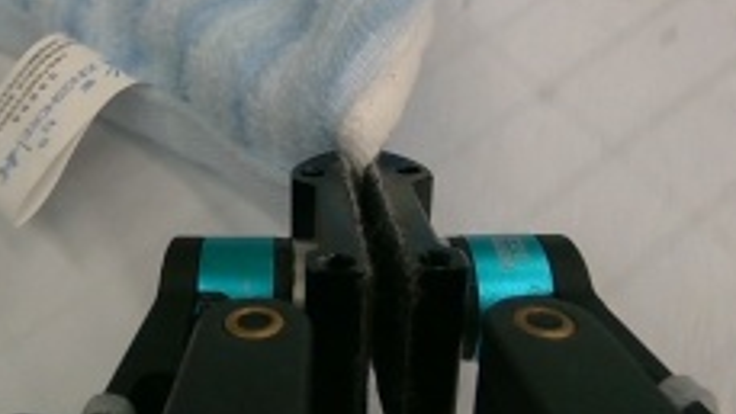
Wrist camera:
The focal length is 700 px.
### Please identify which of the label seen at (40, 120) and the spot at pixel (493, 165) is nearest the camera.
The label seen at (40, 120)

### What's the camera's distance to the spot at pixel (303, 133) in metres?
0.123 m

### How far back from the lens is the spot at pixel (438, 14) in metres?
0.166 m

